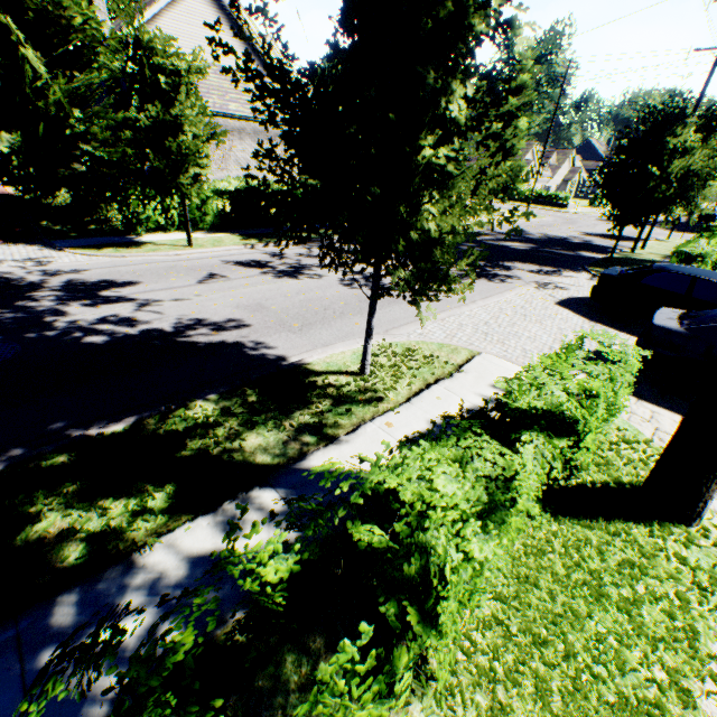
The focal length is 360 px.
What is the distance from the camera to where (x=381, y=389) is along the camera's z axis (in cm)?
613

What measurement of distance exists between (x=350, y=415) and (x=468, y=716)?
343 cm

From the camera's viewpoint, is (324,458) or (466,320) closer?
(324,458)

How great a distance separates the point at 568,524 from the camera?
4078mm

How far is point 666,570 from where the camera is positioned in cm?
372

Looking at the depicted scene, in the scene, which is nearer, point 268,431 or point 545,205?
point 268,431

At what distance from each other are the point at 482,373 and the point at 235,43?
2874 centimetres

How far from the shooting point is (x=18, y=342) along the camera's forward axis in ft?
22.0

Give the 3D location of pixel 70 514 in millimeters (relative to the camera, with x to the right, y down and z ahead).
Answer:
(-2919, 1581, 3627)

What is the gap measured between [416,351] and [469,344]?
4.78 ft

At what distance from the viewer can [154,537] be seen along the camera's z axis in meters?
3.53

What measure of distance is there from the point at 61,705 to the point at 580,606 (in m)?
4.19

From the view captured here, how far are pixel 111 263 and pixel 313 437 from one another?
1030cm

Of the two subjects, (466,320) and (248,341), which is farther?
(466,320)

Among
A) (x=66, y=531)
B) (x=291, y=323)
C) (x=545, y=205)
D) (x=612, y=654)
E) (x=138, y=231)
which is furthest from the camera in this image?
(x=545, y=205)

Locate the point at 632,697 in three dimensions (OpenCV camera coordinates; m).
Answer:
(2.15, 2.66, 2.81)

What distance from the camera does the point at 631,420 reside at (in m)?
6.10

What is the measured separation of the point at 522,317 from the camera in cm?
987

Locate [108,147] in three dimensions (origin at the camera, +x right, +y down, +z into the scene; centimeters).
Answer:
(-1007, -849, 1441)

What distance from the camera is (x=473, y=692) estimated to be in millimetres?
2742

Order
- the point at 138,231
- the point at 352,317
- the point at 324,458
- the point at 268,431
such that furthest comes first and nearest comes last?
the point at 138,231 → the point at 352,317 → the point at 268,431 → the point at 324,458

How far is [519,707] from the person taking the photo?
2648 millimetres

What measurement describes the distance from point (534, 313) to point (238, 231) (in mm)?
13359
